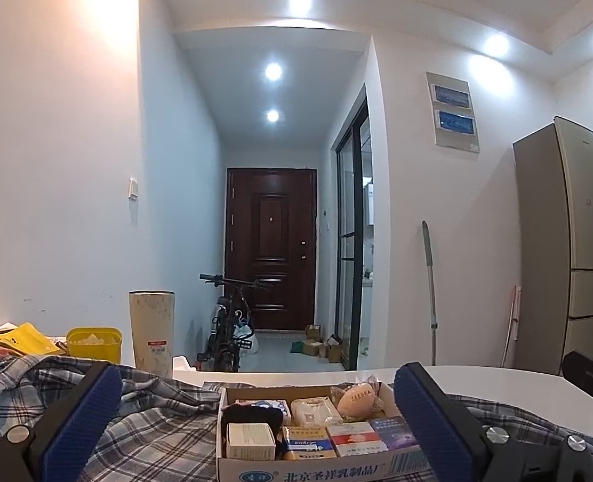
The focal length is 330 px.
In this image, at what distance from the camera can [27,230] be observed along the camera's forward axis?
65.1cm

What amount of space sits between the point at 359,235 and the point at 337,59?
143.4cm

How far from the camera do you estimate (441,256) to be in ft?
5.55

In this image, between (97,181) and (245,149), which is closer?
(97,181)

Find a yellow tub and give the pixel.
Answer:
[95, 342]

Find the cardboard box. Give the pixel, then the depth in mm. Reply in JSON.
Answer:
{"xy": [315, 464], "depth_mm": 252}

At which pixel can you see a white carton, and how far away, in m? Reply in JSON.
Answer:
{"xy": [251, 443], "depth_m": 0.255}

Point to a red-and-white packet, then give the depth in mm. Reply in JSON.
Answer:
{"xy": [358, 440], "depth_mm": 314}

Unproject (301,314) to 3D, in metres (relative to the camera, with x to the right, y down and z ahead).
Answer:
(0.076, 0.984, 4.317)

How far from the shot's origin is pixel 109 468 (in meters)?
0.24

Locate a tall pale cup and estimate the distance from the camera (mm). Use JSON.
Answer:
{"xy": [152, 331], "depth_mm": 489}

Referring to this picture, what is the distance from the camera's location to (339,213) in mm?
3440

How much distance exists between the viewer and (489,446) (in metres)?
0.06

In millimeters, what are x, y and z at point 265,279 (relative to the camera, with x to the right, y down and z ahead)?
(-412, 505, 4321)

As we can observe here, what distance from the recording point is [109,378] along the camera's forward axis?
9.0cm

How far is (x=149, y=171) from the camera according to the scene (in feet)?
5.17

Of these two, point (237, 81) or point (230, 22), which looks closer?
point (230, 22)

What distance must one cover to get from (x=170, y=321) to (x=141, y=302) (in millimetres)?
62

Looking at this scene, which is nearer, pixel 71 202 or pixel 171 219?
pixel 71 202

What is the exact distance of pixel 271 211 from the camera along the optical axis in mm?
4397

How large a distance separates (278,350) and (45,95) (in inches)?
126.43

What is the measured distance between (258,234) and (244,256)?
355 millimetres
